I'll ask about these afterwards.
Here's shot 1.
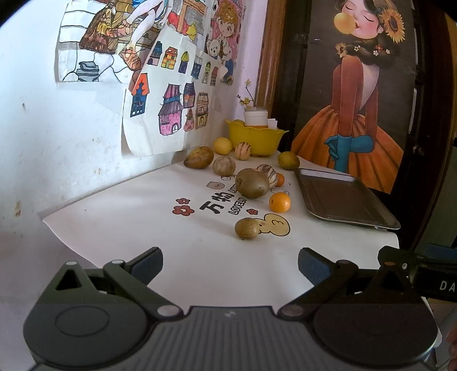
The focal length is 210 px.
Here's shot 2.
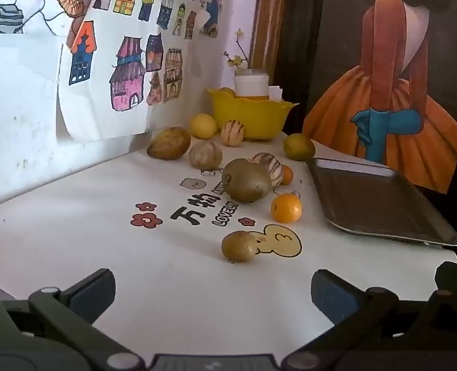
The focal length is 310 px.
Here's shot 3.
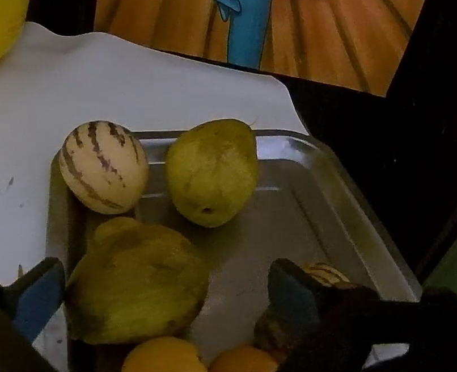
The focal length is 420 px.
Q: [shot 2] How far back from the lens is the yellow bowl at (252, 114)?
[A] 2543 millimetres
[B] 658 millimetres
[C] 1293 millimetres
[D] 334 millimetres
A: B
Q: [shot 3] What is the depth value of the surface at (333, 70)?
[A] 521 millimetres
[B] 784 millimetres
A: B
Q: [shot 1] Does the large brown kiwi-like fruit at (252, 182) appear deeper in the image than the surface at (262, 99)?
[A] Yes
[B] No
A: B
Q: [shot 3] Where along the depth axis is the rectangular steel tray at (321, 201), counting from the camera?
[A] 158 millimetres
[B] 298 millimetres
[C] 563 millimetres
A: B
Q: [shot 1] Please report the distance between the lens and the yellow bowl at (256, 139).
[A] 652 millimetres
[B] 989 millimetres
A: A
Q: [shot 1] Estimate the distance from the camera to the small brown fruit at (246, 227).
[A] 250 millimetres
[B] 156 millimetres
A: A
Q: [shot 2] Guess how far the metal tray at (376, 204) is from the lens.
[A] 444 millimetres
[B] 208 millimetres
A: A
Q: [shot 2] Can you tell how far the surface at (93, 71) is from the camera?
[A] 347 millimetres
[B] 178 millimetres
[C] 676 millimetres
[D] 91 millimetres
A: A
